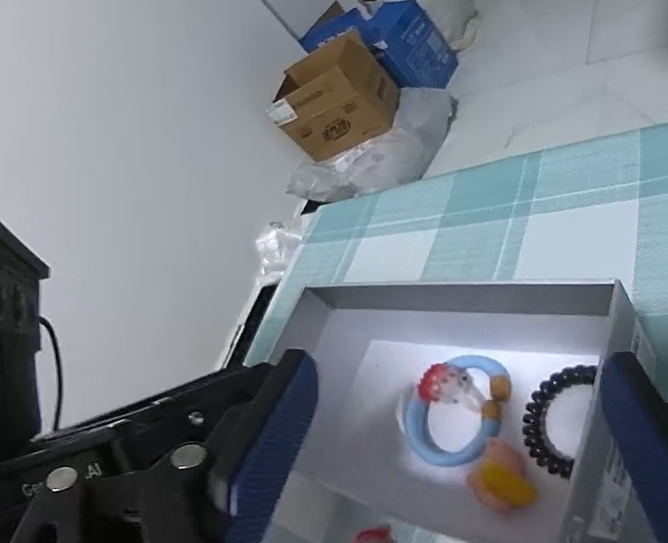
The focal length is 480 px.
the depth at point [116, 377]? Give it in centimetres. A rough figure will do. Roughly 100 centimetres from the viewpoint.
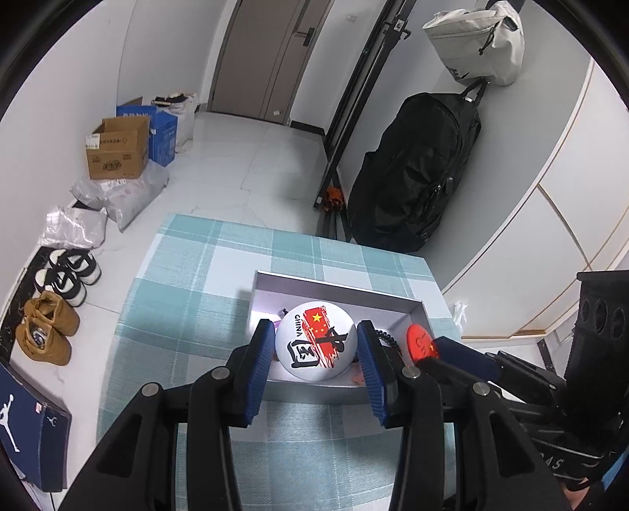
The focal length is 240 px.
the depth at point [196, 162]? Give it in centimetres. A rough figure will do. Roughly 118 centimetres from the viewpoint.
